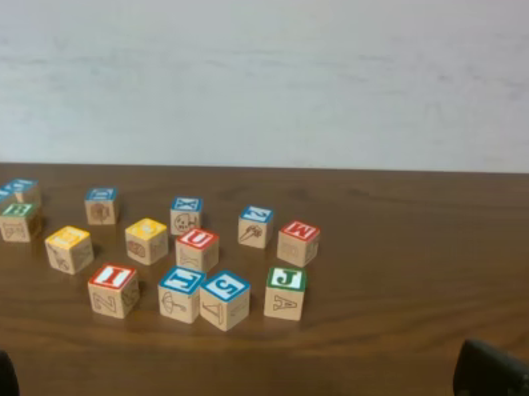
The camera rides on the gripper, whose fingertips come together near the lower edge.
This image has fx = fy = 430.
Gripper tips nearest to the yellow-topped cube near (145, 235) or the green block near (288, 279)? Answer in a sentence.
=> My pick is the green block.
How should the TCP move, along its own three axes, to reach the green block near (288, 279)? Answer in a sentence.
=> Using the gripper's own axes, the move from the fingertips to the green block near (288, 279) is 4.8 cm right, 10.9 cm down and 22.6 cm forward.
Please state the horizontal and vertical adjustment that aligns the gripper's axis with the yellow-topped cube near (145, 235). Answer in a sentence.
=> The gripper should go 7.7 cm left and 10.0 cm down.
